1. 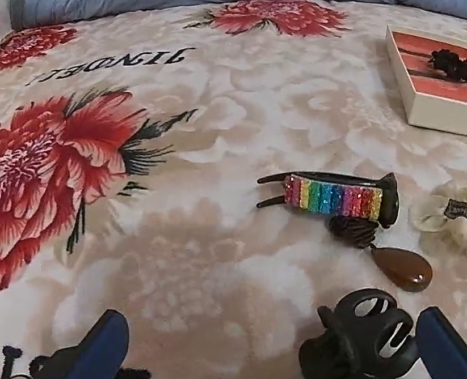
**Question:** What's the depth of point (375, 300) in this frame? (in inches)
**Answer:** roughly 6.1 inches

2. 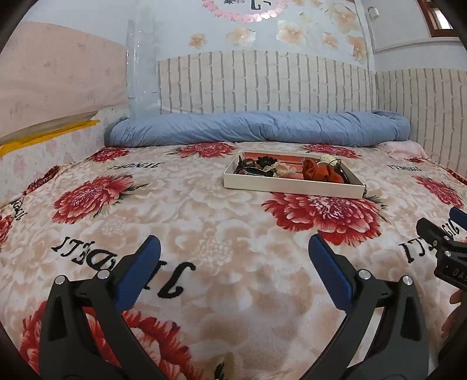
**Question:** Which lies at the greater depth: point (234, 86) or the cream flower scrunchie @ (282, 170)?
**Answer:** point (234, 86)

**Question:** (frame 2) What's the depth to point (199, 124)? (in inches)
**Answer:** roughly 34.4 inches

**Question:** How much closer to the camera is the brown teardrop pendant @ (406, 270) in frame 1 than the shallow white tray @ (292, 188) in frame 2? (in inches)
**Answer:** 7.7 inches

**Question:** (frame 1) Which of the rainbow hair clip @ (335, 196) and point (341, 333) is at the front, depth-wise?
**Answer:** point (341, 333)

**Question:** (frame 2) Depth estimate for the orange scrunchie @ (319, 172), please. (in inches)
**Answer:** roughly 13.7 inches

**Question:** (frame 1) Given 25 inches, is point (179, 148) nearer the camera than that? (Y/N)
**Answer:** Y

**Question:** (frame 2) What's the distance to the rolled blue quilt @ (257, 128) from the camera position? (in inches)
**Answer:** roughly 33.8 inches

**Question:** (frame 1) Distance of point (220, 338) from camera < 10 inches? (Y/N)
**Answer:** Y

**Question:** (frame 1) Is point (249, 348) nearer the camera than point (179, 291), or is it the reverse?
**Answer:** point (249, 348)

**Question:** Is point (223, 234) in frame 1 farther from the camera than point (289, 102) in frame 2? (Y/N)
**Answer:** N

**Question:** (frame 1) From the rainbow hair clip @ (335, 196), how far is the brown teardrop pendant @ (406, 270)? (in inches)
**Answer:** roughly 2.3 inches

